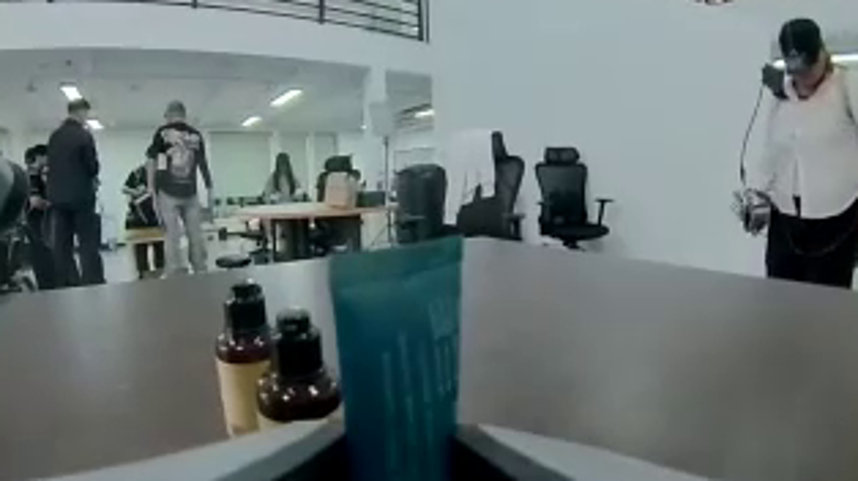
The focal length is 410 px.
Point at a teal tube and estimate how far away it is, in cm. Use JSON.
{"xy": [397, 405], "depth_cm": 9.0}
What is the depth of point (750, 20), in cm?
245.6
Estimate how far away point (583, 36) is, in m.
3.551
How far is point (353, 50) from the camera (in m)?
4.829
